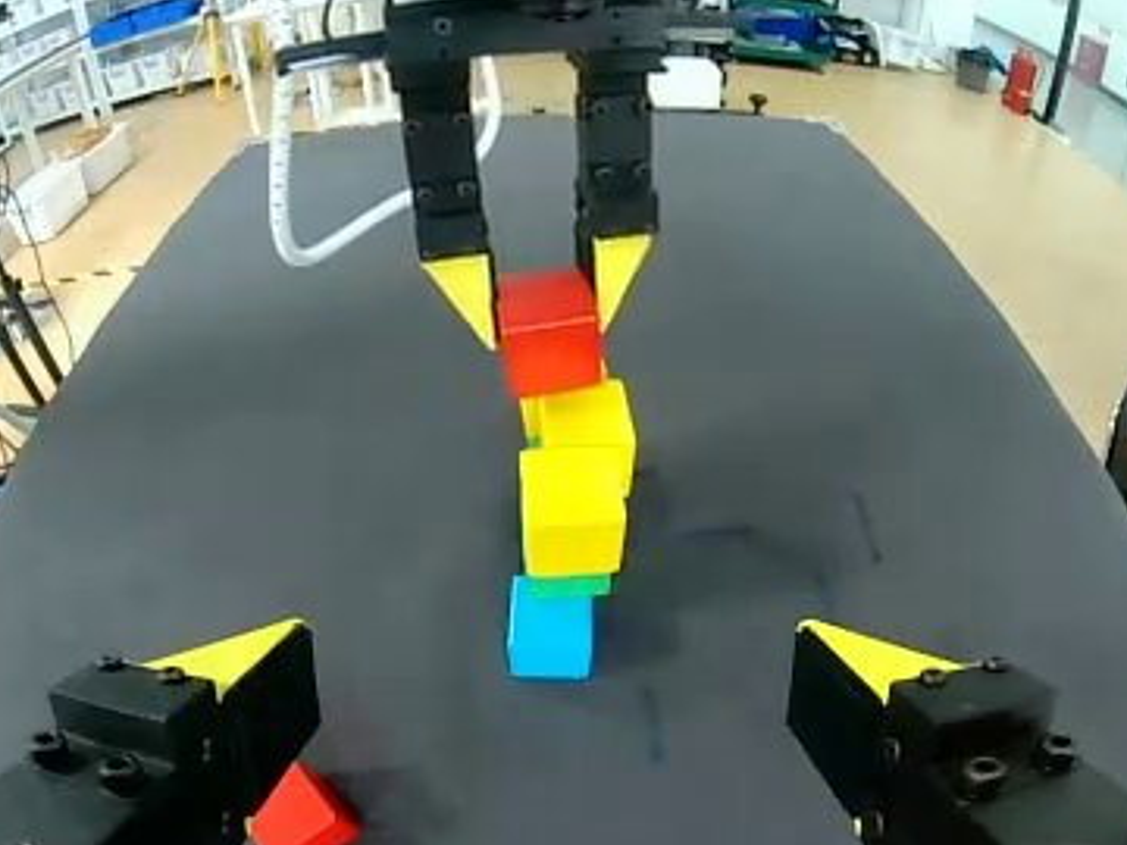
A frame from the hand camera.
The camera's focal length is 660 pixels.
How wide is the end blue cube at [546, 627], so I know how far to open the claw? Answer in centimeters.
Somewhere near 3.0 cm.
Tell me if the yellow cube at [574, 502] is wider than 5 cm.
no
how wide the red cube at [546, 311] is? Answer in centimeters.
I'd say 3.0 cm.
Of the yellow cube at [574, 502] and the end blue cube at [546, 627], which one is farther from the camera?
The end blue cube is the farther one.
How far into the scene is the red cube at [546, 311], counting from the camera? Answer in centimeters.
The depth is 20.5 cm.
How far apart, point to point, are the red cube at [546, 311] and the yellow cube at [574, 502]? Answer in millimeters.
Around 59 mm.
